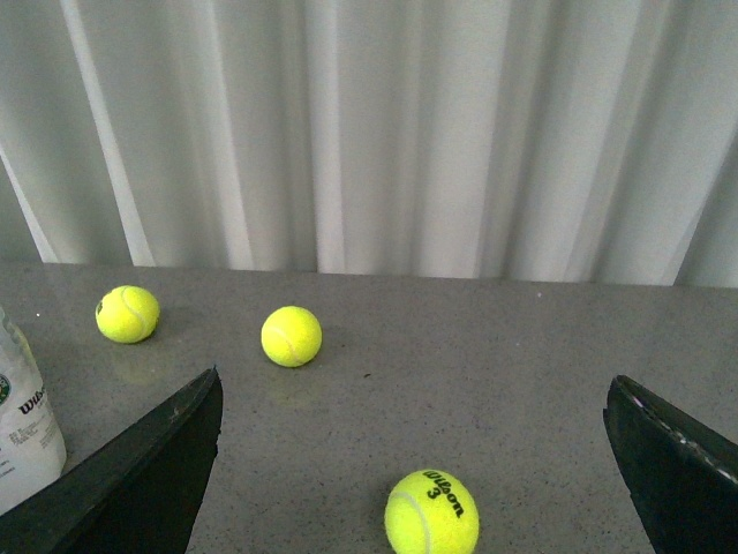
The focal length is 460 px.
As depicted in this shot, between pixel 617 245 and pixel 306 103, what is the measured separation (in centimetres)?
51.4

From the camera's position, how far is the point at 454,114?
1.945 feet

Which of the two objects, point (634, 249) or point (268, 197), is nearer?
point (268, 197)

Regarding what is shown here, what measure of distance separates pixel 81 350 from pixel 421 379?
0.399 metres

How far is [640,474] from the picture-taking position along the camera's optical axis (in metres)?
0.087

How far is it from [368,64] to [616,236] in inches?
17.87

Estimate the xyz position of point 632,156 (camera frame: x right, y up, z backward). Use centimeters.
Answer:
(36.7, 17.6, -63.6)

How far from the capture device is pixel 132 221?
0.669m

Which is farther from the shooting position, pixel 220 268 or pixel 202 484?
pixel 220 268

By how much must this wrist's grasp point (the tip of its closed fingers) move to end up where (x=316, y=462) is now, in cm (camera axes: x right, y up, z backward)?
(-5.5, -13.9, -31.1)

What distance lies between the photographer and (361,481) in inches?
15.56

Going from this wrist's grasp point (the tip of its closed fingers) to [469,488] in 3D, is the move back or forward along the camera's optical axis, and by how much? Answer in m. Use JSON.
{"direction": "forward", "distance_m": 0.291}

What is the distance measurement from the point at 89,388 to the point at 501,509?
42.7cm

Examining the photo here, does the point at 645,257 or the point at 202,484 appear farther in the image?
the point at 645,257

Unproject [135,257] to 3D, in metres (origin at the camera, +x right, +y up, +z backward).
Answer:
(-0.362, 0.038, -0.707)

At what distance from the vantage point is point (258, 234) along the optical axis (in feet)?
2.231

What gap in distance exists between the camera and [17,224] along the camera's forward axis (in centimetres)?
68.8

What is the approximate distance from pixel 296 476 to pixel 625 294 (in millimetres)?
543

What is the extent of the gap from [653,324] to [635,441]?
0.621 metres

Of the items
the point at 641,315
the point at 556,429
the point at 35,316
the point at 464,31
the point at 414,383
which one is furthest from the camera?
the point at 641,315

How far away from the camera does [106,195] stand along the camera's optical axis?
675 millimetres

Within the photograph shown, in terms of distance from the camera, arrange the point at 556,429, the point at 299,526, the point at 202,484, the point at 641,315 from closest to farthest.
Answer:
the point at 202,484
the point at 299,526
the point at 556,429
the point at 641,315

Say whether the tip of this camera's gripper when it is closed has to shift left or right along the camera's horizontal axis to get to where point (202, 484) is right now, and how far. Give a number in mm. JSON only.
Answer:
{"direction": "left", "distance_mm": 41}

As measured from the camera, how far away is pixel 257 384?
0.495 metres

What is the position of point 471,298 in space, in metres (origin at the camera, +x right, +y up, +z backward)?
(0.145, -0.022, -0.656)

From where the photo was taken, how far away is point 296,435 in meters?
0.437

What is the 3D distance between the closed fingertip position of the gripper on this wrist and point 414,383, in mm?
413
